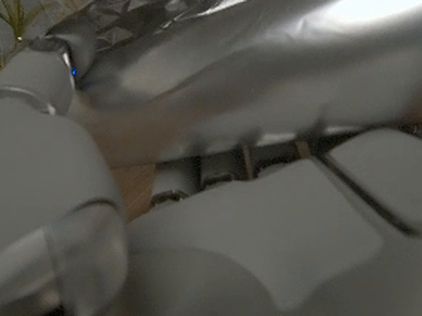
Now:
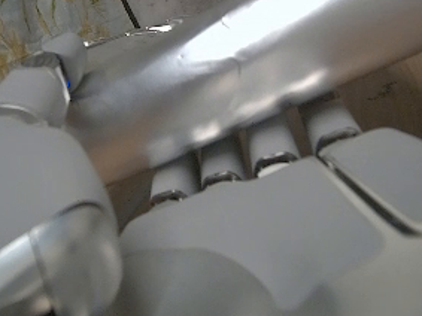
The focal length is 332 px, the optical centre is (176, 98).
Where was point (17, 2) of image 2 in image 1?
out of view
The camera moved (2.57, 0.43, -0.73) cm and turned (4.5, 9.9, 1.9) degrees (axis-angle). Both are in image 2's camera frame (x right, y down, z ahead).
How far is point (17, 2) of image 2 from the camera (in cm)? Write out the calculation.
In image 1: out of view, so can't triangulate
Estimated depth ≈ 57.0 cm
